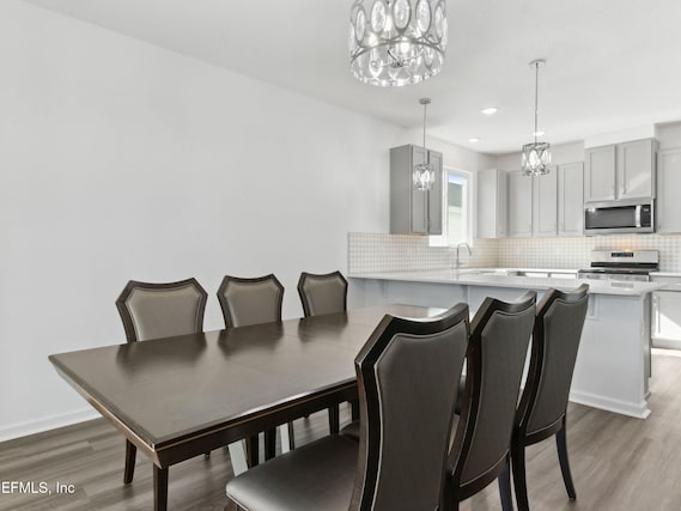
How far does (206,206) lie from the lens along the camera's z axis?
3.31 meters

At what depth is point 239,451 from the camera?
1557 millimetres

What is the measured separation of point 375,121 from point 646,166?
3206 millimetres

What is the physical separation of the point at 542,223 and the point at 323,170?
11.8 feet

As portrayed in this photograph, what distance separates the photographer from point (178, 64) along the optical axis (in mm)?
3147

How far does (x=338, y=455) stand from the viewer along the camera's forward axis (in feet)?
4.52

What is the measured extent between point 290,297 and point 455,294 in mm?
1503

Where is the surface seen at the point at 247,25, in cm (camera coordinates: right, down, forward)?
(-62, -153, 278)

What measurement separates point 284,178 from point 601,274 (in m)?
4.03

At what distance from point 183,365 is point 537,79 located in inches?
144

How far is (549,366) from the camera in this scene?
1.69 m

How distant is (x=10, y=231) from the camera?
2.43 meters

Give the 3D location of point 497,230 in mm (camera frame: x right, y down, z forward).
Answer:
(2276, -367, 6220)

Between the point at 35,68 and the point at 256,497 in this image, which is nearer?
the point at 256,497

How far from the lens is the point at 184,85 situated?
3181mm

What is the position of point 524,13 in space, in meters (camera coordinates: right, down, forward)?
(1.14, -1.50, 2.66)

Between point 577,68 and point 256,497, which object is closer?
point 256,497

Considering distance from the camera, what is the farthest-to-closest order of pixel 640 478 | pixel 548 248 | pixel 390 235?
1. pixel 548 248
2. pixel 390 235
3. pixel 640 478

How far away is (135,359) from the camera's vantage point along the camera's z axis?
61.9 inches

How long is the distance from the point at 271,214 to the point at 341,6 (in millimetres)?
1770

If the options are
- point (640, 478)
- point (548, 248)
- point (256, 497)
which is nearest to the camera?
point (256, 497)

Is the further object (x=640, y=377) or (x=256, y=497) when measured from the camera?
(x=640, y=377)

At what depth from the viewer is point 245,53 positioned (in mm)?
3177
